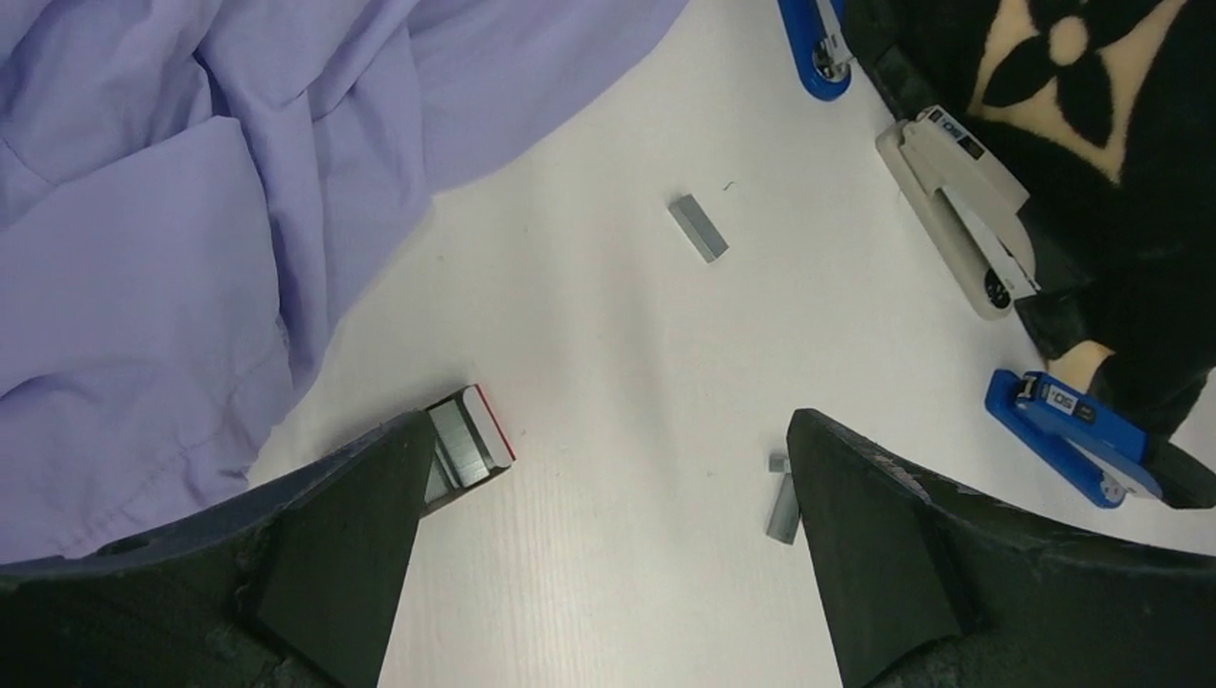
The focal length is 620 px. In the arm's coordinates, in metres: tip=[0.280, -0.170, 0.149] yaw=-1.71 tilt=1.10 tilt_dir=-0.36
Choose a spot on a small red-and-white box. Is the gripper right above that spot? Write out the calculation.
Small red-and-white box: at (468, 435)
Going straight down, the gripper lands at: (495, 438)
Error right in the picture ≈ -0.011 m
Error up in the picture ≈ 0.000 m
Picture right, in the arm's axes = (cos(yaw), sin(yaw)) = (cos(-1.71), sin(-1.71)) = (-0.139, -0.990)
Picture up, in the arm's axes = (-sin(yaw), cos(yaw)) = (0.990, -0.139)
Move = error right * picture right + error up * picture up = -0.011 * (-0.139, -0.990) + 0.000 * (0.990, -0.139) = (0.002, 0.011) m
New position = tip + move = (0.280, -0.170) + (0.002, 0.011) = (0.282, -0.159) m
Distance to move = sqrt(0.002^2 + 0.011^2) = 0.011 m
Lined up (within 0.02 m)? 0.011 < 0.02, so yes
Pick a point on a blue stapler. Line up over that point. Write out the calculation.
Blue stapler: at (818, 43)
Going straight down, the gripper lands at: (495, 438)
Error right in the picture ≈ 0.192 m
Error up in the picture ≈ 0.239 m
Picture right, in the arm's axes = (cos(yaw), sin(yaw)) = (cos(-1.71), sin(-1.71)) = (-0.139, -0.990)
Picture up, in the arm's axes = (-sin(yaw), cos(yaw)) = (0.990, -0.139)
Move = error right * picture right + error up * picture up = 0.192 * (-0.139, -0.990) + 0.239 * (0.990, -0.139) = (0.210, -0.223) m
New position = tip + move = (0.280, -0.170) + (0.210, -0.223) = (0.490, -0.393) m
Distance to move = sqrt(0.210^2 + (-0.223)^2) = 0.306 m
Lined up before the move (within 0.02 m)? 0.306 >= 0.02, so no
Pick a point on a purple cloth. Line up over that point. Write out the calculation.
Purple cloth: at (172, 215)
Going straight down, the gripper lands at: (495, 438)
Error right in the picture ≈ -0.106 m
Error up in the picture ≈ 0.057 m
Picture right, in the arm's axes = (cos(yaw), sin(yaw)) = (cos(-1.71), sin(-1.71)) = (-0.139, -0.990)
Picture up, in the arm's axes = (-sin(yaw), cos(yaw)) = (0.990, -0.139)
Move = error right * picture right + error up * picture up = -0.106 * (-0.139, -0.990) + 0.057 * (0.990, -0.139) = (0.071, 0.097) m
New position = tip + move = (0.280, -0.170) + (0.071, 0.097) = (0.351, -0.073) m
Distance to move = sqrt(0.071^2 + 0.097^2) = 0.120 m
Lined up before the move (within 0.02 m)? 0.120 >= 0.02, so no
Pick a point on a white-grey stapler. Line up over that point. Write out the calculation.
White-grey stapler: at (958, 201)
Going straight down, the gripper lands at: (495, 438)
Error right in the picture ≈ 0.293 m
Error up in the picture ≈ 0.150 m
Picture right, in the arm's axes = (cos(yaw), sin(yaw)) = (cos(-1.71), sin(-1.71)) = (-0.139, -0.990)
Picture up, in the arm's axes = (-sin(yaw), cos(yaw)) = (0.990, -0.139)
Move = error right * picture right + error up * picture up = 0.293 * (-0.139, -0.990) + 0.150 * (0.990, -0.139) = (0.108, -0.311) m
New position = tip + move = (0.280, -0.170) + (0.108, -0.311) = (0.388, -0.481) m
Distance to move = sqrt(0.108^2 + (-0.311)^2) = 0.329 m
Lined up before the move (within 0.02 m)? 0.329 >= 0.02, so no
